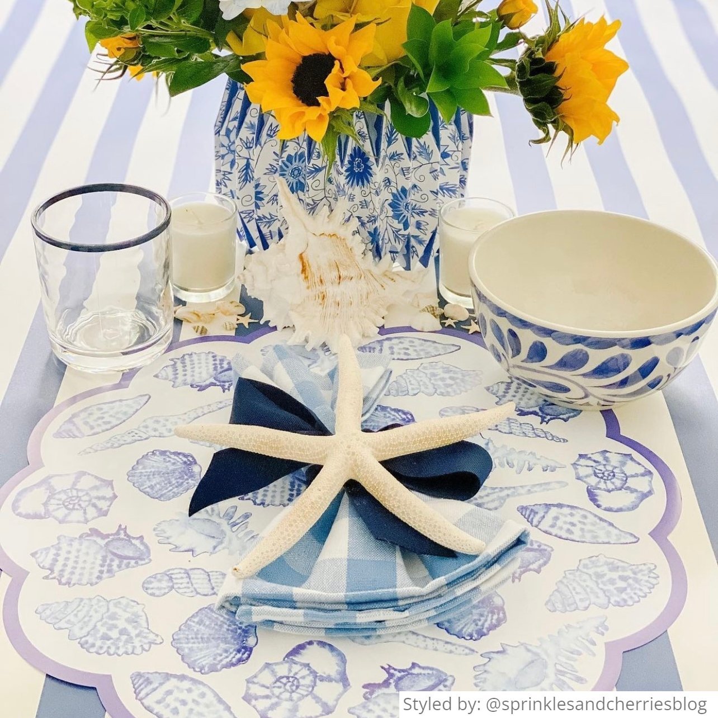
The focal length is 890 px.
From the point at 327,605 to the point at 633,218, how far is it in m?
0.45

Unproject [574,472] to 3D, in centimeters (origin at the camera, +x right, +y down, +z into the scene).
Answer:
(16, 9, 67)

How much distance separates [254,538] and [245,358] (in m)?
0.21

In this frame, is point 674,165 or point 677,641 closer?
point 677,641

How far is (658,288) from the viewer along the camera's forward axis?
773 millimetres

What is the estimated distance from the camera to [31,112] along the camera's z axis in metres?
1.19

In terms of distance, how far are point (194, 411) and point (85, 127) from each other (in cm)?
60

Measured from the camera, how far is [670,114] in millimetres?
1226

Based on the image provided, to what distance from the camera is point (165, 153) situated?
3.64 ft

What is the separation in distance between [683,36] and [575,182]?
1.83 ft

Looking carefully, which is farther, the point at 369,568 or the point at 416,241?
the point at 416,241

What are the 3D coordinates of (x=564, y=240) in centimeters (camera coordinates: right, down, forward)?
(19, -11, 80)

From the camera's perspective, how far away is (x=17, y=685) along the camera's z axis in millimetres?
518

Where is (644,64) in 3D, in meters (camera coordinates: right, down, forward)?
(0.44, -0.45, 1.37)

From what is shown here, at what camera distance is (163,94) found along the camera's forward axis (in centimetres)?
122

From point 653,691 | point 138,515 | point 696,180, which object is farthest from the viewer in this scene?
point 696,180

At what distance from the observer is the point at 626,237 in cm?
79

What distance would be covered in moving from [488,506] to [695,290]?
0.86ft

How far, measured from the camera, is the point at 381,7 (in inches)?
25.0

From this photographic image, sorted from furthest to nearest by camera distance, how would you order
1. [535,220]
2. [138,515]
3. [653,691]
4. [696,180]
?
[696,180], [535,220], [138,515], [653,691]

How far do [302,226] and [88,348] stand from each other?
0.22 m

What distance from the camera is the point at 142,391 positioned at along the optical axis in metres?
0.75
